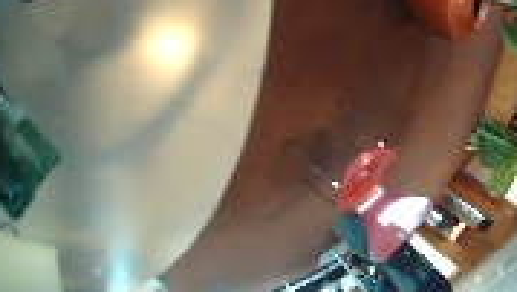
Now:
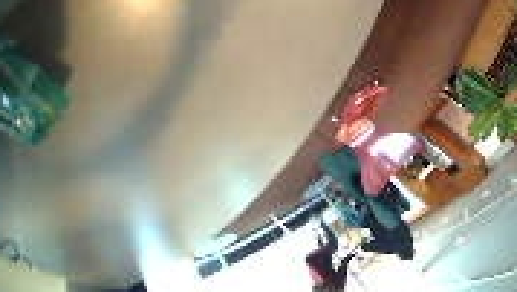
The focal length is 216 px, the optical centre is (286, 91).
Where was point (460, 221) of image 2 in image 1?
[494, 277]
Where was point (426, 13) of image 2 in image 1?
[436, 67]
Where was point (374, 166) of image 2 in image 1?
[380, 232]
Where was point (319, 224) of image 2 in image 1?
[335, 291]
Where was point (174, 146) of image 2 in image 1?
[96, 194]
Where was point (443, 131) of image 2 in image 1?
[472, 185]
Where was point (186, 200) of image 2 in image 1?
[115, 234]
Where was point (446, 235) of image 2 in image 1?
out of view
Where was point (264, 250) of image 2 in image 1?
out of view
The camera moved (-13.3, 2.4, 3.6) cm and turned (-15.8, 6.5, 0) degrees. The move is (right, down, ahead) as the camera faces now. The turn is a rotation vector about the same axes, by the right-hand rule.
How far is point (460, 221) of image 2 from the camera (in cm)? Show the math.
In image 1: (494, 277)
Lens distortion: too large to triangulate
Estimated depth ≈ 433.8 cm
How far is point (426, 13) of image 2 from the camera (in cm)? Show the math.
In image 1: (436, 67)
Lens distortion: too large to triangulate
Estimated depth ≈ 196.8 cm
